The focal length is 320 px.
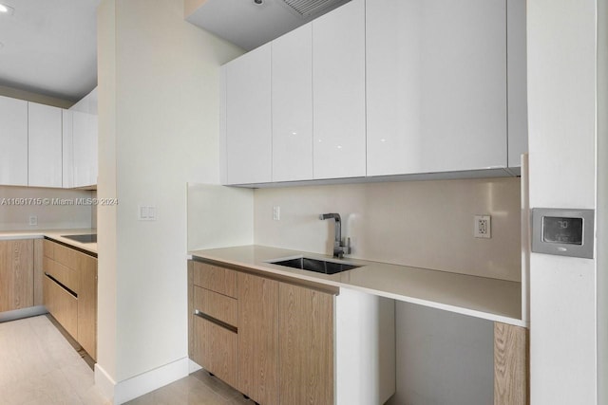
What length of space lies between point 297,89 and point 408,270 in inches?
47.5

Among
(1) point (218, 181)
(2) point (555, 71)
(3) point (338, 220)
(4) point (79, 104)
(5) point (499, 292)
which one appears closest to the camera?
(2) point (555, 71)

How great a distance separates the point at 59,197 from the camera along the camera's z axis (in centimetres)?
395

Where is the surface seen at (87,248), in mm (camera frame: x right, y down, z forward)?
(-1590, 336, 2334)

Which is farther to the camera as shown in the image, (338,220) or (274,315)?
(338,220)

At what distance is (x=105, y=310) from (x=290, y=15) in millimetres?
2297

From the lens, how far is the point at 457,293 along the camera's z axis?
4.05ft

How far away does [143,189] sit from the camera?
80.1 inches

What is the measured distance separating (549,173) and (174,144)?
208 cm

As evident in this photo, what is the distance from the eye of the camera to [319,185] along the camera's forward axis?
2193 mm

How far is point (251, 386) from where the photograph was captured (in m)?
1.78

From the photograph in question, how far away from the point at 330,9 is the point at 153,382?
2707mm

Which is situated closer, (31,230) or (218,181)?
(218,181)

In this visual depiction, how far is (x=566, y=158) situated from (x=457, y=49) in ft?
2.24

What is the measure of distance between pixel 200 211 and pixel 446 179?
64.8 inches

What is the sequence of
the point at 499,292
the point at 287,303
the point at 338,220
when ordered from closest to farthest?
the point at 499,292
the point at 287,303
the point at 338,220

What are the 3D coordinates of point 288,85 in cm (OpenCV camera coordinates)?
(-10, -71, 194)

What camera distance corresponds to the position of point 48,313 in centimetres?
342

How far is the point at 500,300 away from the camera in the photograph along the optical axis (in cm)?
116

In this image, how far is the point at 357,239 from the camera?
6.53 ft

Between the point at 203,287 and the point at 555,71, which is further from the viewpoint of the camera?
the point at 203,287

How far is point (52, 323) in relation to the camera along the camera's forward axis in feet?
10.3

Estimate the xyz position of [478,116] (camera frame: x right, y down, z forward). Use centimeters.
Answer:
(68, -34, 124)
